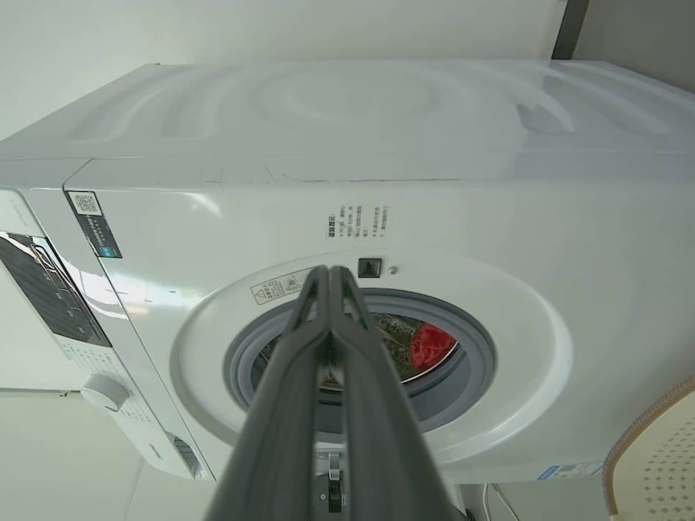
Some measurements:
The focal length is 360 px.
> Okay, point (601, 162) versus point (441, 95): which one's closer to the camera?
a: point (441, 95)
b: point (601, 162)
b
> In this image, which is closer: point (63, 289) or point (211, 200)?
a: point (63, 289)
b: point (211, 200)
b
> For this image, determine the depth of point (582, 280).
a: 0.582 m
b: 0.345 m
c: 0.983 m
b
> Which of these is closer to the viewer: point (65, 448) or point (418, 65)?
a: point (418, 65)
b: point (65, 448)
a
